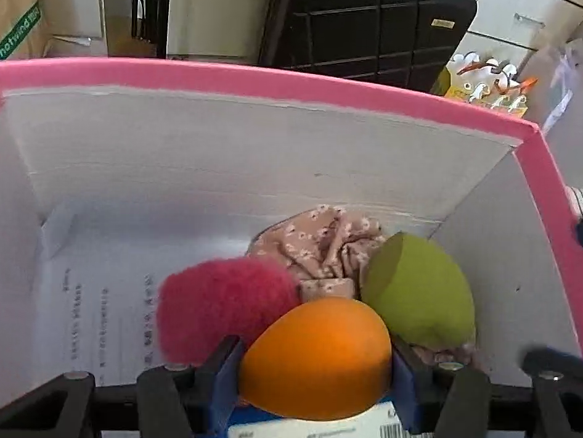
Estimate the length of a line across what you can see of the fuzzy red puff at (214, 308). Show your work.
True span ~ 5.7 cm
Edge pixels: (157, 329), (295, 279)
Span in pixels = sqrt((295 - 157)**2 + (329 - 279)**2) = 147 px
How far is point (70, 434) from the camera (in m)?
0.07
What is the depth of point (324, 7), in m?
0.68
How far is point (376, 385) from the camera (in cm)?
13.3
